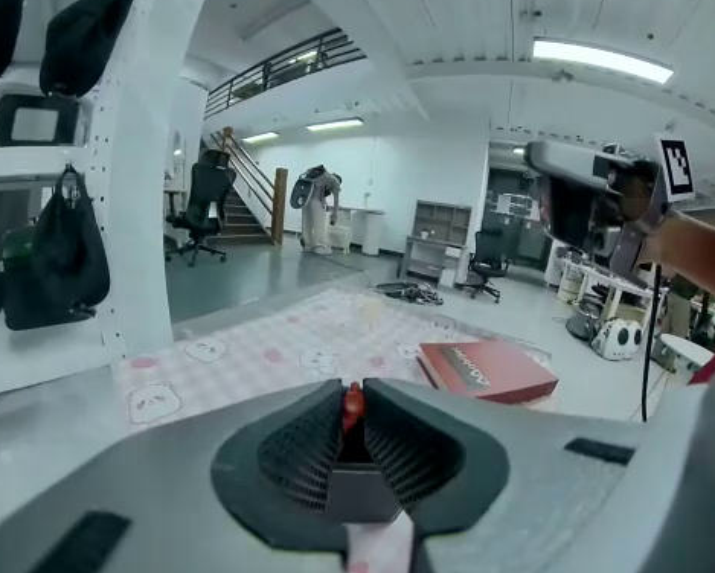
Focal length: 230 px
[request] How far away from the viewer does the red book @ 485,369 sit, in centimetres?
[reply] 41.0 centimetres
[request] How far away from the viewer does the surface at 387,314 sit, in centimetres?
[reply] 68.0 centimetres
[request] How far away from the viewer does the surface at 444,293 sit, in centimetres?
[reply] 317.4 centimetres
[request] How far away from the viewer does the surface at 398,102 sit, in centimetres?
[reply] 308.1 centimetres
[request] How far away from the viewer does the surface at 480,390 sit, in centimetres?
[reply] 34.9 centimetres
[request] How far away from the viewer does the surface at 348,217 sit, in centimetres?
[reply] 394.9 centimetres
